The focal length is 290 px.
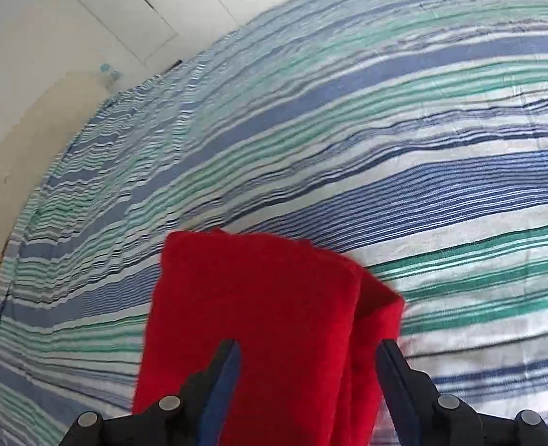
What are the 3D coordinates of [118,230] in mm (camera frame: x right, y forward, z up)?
(-287, 491, -4)

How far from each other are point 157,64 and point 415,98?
2026 mm

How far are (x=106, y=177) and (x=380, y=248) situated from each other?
0.82 metres

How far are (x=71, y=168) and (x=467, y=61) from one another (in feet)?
3.87

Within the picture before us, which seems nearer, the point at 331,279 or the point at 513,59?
the point at 331,279

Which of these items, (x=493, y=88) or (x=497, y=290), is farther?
(x=493, y=88)

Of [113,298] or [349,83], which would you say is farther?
[113,298]

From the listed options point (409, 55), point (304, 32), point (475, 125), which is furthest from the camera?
point (304, 32)

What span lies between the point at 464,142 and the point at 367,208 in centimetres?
9.3

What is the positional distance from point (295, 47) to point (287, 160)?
0.35 meters

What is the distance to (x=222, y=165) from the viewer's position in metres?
0.37

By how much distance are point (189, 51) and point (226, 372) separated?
205.1cm

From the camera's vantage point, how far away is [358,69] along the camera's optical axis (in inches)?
12.80

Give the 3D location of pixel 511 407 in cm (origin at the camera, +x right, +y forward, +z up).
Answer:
(11.3, 8.5, -8.4)

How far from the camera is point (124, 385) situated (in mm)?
263

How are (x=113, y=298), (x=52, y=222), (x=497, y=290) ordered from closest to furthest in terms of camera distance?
1. (x=497, y=290)
2. (x=113, y=298)
3. (x=52, y=222)

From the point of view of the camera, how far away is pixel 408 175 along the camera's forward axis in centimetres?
19.7

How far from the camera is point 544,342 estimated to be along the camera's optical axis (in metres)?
0.09

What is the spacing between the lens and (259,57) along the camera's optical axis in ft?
1.93

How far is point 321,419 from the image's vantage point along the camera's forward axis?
0.390ft

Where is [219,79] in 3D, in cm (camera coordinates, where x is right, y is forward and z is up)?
(-13.7, 65.2, 35.3)

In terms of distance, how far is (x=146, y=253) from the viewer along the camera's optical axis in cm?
37.4

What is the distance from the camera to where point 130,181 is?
591 millimetres
